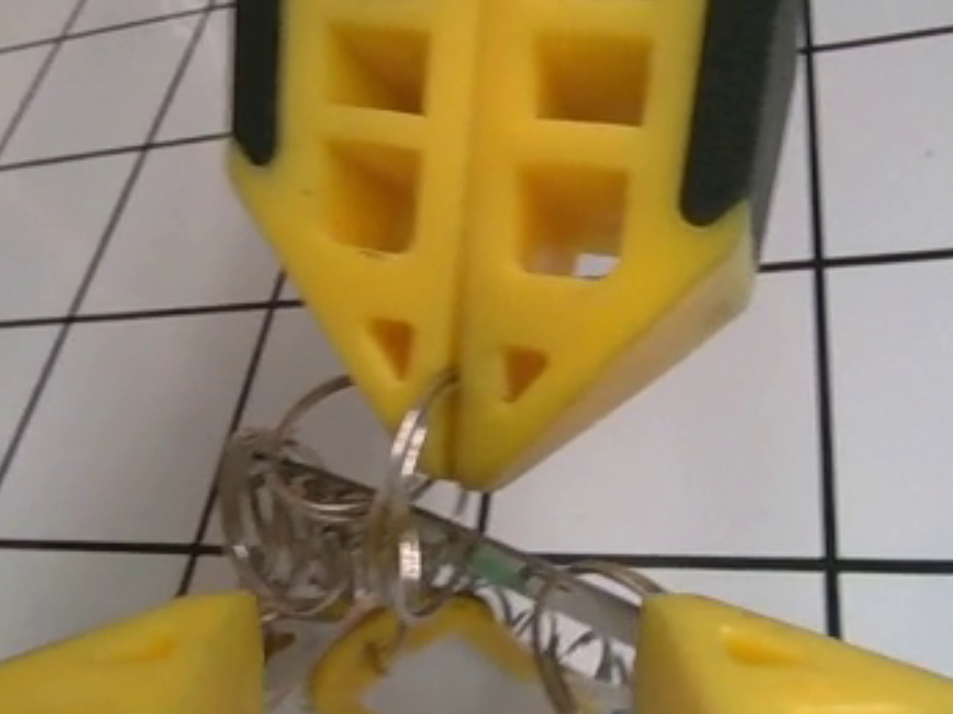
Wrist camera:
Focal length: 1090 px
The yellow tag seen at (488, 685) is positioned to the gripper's right.
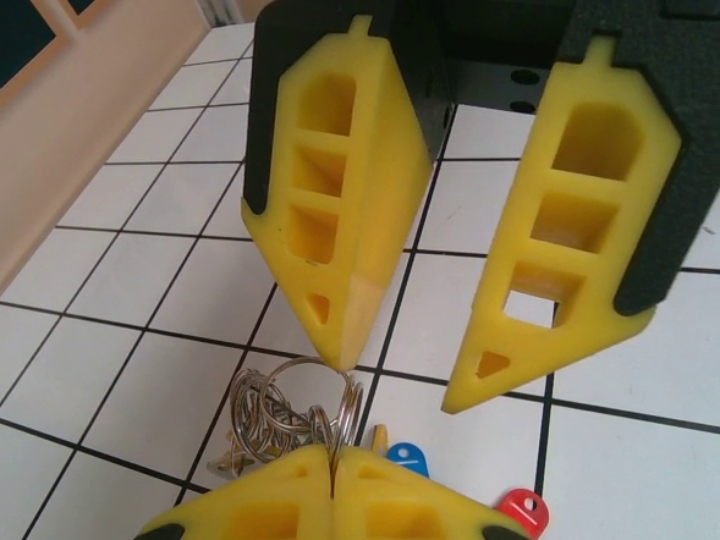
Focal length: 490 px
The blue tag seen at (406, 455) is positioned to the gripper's right.
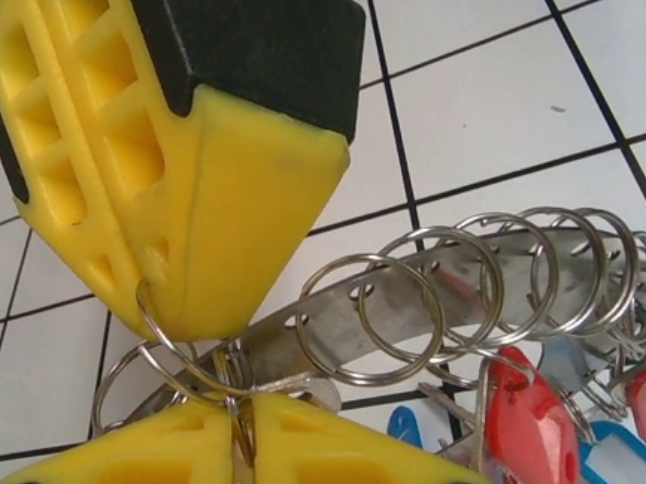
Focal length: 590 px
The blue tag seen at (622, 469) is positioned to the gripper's right.
